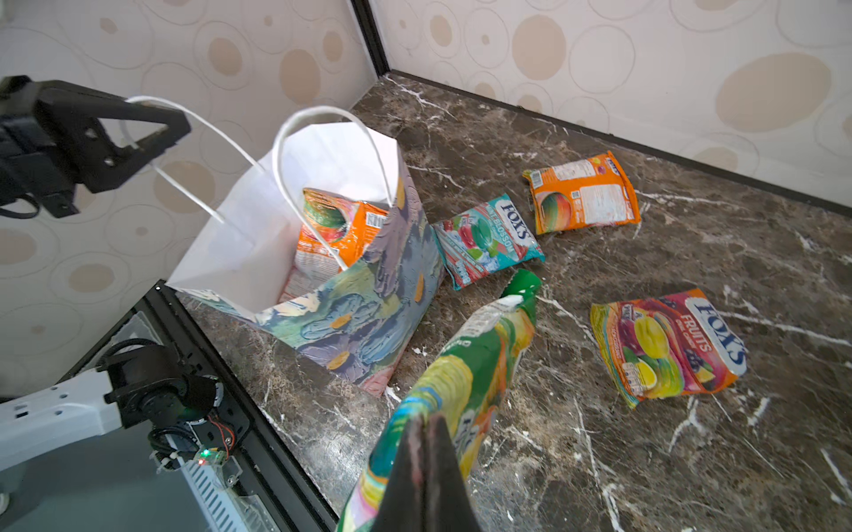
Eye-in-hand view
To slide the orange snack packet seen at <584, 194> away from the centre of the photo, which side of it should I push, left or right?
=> left
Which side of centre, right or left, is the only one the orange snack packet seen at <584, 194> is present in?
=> right
